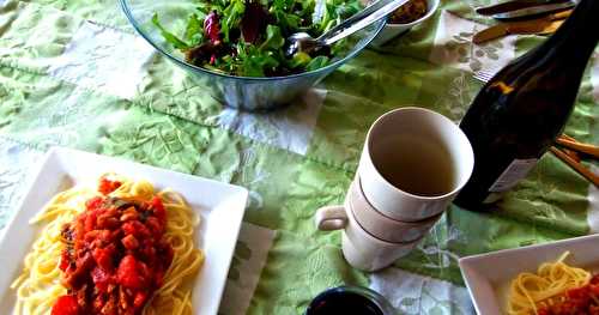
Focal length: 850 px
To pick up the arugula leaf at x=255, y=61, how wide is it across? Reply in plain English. A gripper closing on the arugula leaf at x=255, y=61 needs an opening of about 1.1 in.
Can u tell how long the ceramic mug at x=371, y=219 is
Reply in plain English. The span of the ceramic mug at x=371, y=219 along its longest direction is 3.9 in.
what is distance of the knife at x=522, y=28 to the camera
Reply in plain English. Measured from the camera, the knife at x=522, y=28 is 41.4 in away.
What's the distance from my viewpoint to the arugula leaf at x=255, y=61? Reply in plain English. The arugula leaf at x=255, y=61 has a depth from the camera of 34.1 in.
